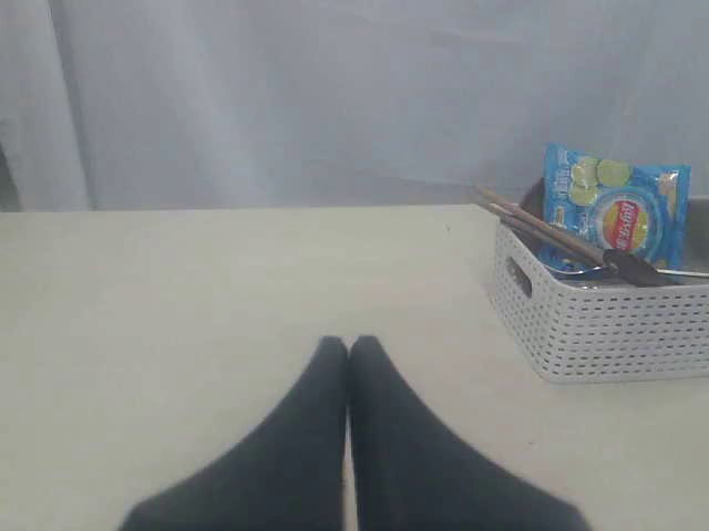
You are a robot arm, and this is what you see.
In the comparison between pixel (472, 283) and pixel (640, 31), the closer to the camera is pixel (472, 283).
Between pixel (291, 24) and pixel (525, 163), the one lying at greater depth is pixel (525, 163).
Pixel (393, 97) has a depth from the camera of 80.5cm.
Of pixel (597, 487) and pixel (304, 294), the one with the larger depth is pixel (304, 294).
